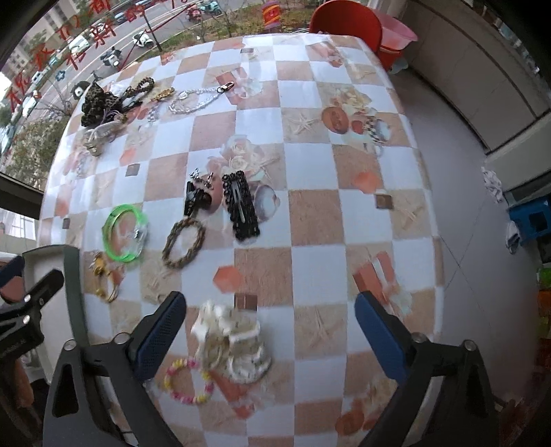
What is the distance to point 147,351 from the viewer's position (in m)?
0.063

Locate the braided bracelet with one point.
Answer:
(184, 242)

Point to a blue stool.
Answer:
(530,220)

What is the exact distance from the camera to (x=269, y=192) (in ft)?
0.809

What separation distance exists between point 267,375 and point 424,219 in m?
0.281

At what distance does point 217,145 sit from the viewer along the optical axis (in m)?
0.260

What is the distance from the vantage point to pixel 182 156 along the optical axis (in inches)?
10.20

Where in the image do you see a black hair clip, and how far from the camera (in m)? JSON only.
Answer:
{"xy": [241, 206], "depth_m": 0.238}

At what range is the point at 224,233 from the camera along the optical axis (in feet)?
0.789

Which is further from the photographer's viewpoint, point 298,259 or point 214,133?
point 214,133

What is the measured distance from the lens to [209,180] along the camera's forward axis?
251 mm

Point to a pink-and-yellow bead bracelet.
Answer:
[188,382]

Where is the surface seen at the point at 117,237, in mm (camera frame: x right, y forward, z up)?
(-215, 243, -3)

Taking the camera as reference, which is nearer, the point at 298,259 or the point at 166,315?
the point at 166,315

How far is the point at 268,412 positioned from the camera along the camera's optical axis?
20.1 centimetres

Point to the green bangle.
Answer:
[126,232]

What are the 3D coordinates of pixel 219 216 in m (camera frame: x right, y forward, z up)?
(-0.059, 0.244, 0.021)

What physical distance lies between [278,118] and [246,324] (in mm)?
263

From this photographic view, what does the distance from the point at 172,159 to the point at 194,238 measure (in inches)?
4.76

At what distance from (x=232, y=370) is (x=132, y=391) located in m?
0.183

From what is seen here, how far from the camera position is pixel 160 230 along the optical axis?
243 mm
